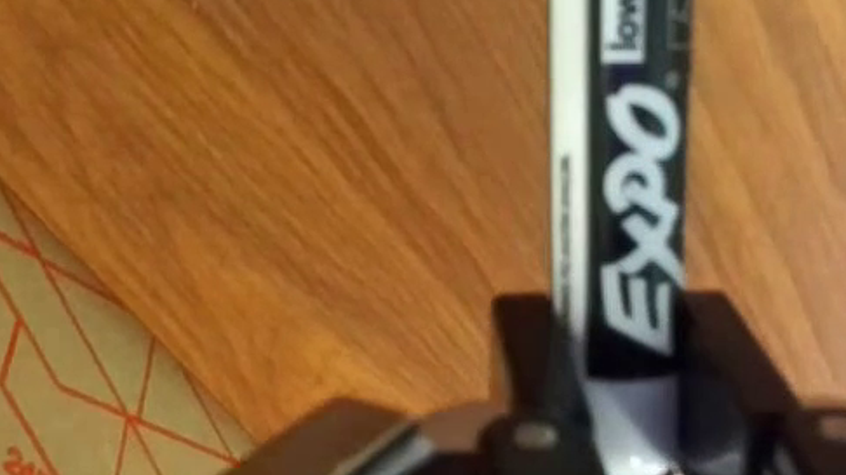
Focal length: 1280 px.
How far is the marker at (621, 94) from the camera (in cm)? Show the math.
Real size ≈ 1.7 cm
Opposite edges: (550, 94), (686, 94)
Apparent size = 686 - 550 = 136 px
Distance from the camera = focal length * real size / apparent size = 1280 * 1.7 / 136 = 16.0 cm
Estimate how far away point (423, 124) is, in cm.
32.2
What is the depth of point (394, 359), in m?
0.383
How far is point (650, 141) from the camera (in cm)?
15.7
